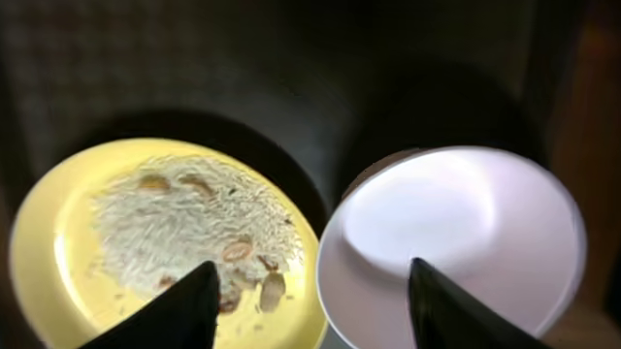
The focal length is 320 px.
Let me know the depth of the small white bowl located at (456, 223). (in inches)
Depth: 7.2 in.
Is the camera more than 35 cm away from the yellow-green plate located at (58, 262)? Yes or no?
No
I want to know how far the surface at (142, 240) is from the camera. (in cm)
The surface at (142, 240) sits about 19.1 cm away.
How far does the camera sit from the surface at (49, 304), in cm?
19.5 cm, roughly.
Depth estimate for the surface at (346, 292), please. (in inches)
Estimated at 7.0 in.
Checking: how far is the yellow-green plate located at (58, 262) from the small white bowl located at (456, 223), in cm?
The distance is about 24.4 cm.
